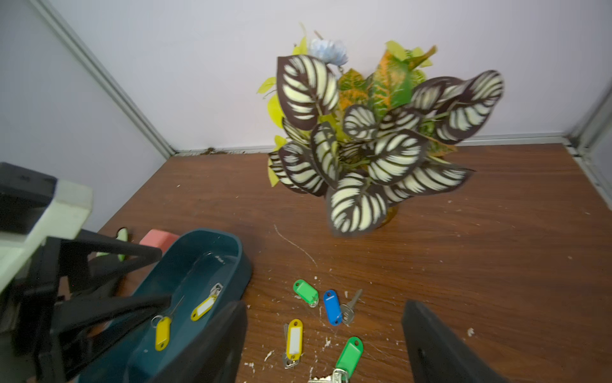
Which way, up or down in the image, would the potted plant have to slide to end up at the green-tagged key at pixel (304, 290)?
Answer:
down
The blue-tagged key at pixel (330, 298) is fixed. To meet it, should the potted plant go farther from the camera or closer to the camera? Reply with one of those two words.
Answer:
farther
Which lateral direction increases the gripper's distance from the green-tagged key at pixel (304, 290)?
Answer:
right
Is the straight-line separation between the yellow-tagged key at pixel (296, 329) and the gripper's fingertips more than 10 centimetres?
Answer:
Yes.
